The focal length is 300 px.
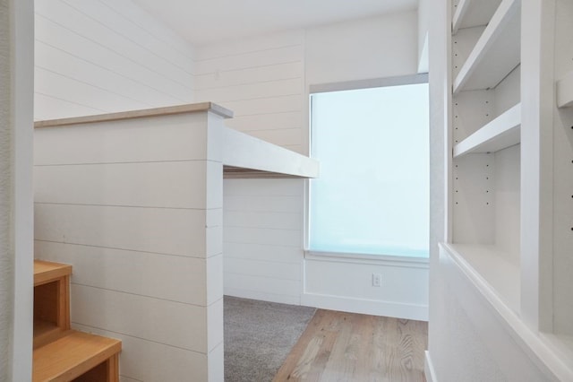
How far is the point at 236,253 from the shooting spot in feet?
10.2

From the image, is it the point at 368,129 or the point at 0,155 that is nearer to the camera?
the point at 0,155

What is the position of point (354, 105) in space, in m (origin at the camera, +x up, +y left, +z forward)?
(0.79, -0.62, 2.77)

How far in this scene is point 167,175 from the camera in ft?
3.97

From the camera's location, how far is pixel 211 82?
10.6 feet

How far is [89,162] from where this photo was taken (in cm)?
137

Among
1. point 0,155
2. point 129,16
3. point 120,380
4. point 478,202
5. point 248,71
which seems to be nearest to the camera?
point 0,155

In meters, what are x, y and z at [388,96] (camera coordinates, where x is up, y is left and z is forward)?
(0.84, -0.90, 2.66)

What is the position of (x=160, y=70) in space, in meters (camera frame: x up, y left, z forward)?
(1.14, 1.19, 2.84)

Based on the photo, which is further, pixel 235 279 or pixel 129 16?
pixel 235 279

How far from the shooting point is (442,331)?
134 cm

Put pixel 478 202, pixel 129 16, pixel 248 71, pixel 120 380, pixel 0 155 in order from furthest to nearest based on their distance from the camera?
pixel 248 71 → pixel 129 16 → pixel 120 380 → pixel 478 202 → pixel 0 155

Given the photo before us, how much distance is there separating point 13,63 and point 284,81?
2.57 meters

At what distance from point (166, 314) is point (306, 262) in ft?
5.88

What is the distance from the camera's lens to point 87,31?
2.15 metres

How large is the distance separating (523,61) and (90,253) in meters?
1.65

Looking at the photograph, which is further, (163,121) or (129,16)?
(129,16)

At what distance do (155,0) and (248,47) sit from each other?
91cm

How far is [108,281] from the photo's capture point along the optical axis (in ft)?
4.41

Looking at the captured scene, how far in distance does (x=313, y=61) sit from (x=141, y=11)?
5.14 ft

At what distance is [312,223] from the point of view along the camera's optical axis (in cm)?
288

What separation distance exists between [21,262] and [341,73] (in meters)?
2.70

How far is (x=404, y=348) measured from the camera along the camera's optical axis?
2082mm
